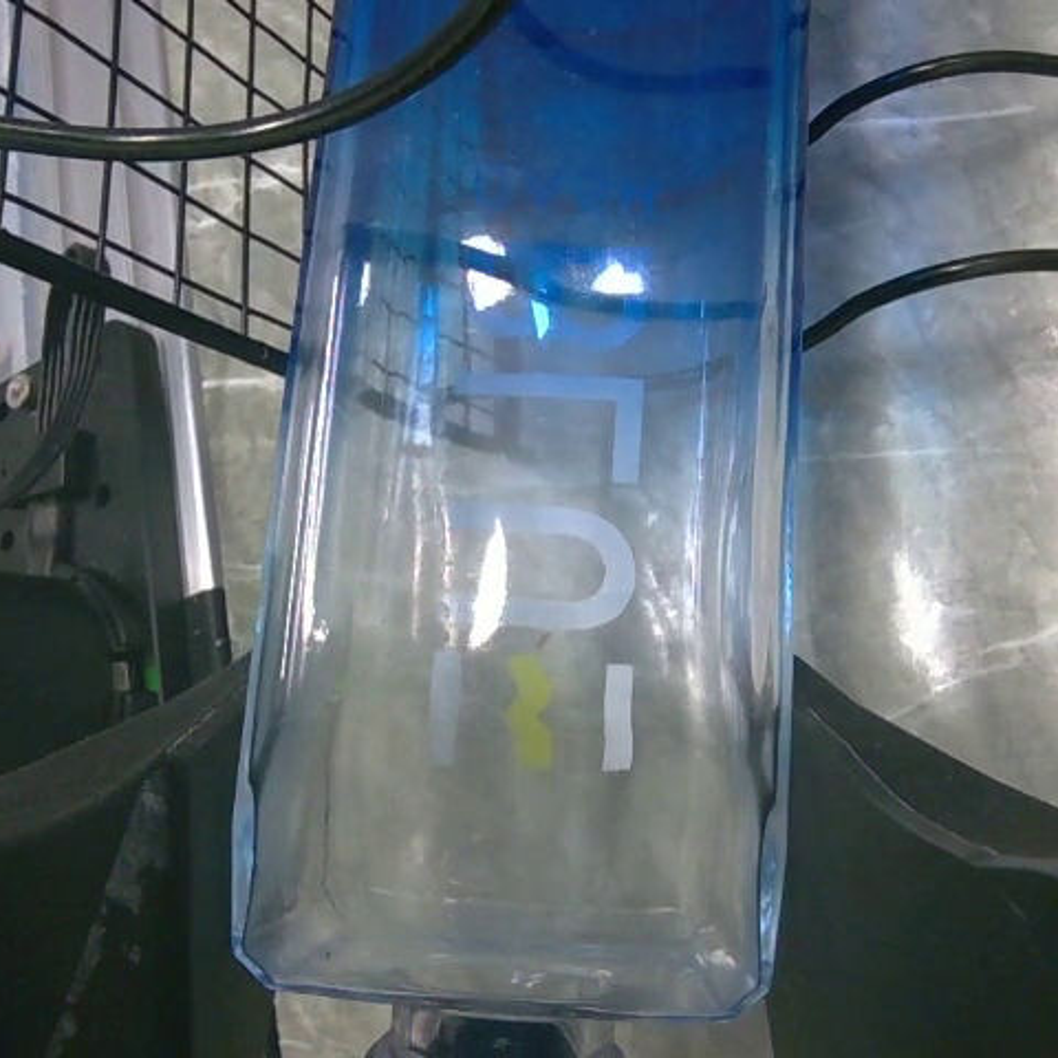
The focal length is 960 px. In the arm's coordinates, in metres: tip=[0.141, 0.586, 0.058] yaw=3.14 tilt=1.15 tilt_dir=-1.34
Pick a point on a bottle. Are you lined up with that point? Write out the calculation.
Bottle: at (538, 441)
Spot straight below the gripper: (527, 644)
Gap right in the picture ≈ 0.026 m
Gap up in the picture ≈ 0.018 m
Picture right, in the arm's axes = (cos(yaw), sin(yaw)) = (cos(3.14), sin(3.14)) = (-1.000, 0.002)
Picture up, in the arm's axes = (-sin(yaw), cos(yaw)) = (-0.002, -1.000)
Move = gap right × picture right + gap up × picture up = 0.026 × (-1.000, 0.002) + 0.018 × (-0.002, -1.000) = (-0.026, -0.018) m
Goal = tip + move = (0.141, 0.586) + (-0.026, -0.018) = (0.115, 0.568) m
Length of the move = √((-0.026)² + (-0.018)²) = 0.032 m
Lined up (within 0.02 m)? 0.032 ≥ 0.02, so no
